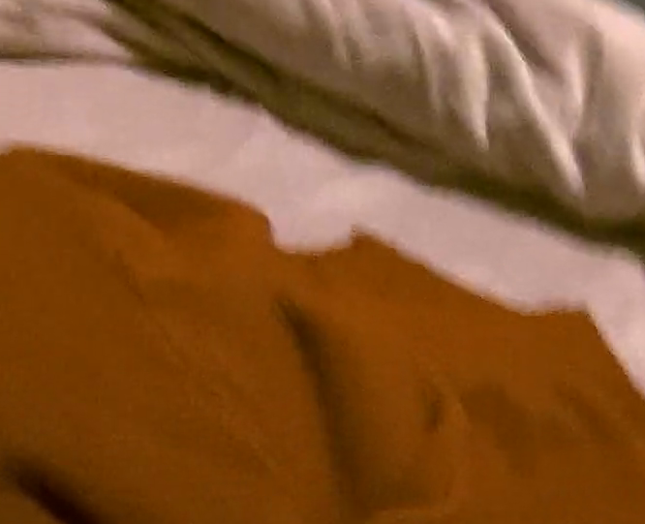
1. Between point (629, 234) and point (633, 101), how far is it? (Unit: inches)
approximately 4.9 inches
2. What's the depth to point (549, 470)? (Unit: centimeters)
approximately 29.8 centimeters
